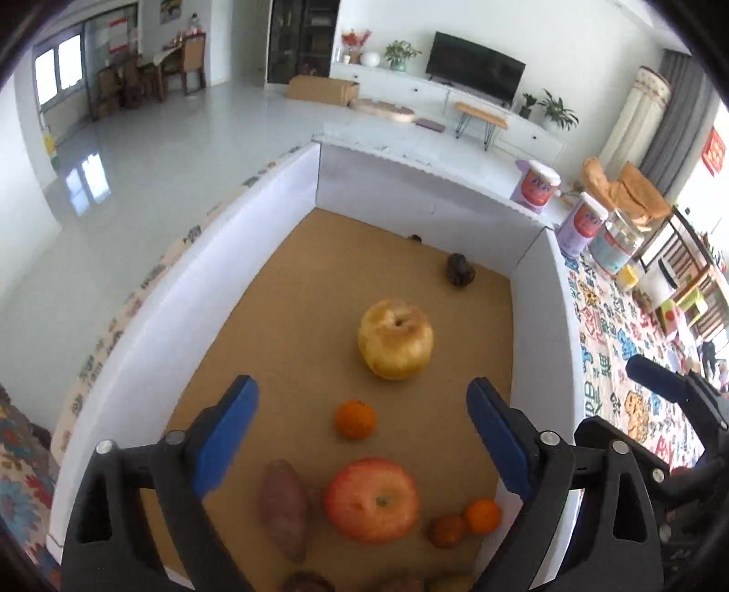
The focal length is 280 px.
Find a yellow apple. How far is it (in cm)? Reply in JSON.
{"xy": [395, 339], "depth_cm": 21.2}
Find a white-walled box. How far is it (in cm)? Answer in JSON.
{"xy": [195, 290], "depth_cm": 18.5}
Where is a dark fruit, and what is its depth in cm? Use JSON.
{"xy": [460, 269], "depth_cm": 30.0}
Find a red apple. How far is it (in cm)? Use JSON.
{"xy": [372, 500], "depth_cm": 13.7}
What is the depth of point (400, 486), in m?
0.146
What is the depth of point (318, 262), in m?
0.304
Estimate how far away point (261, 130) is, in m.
1.702
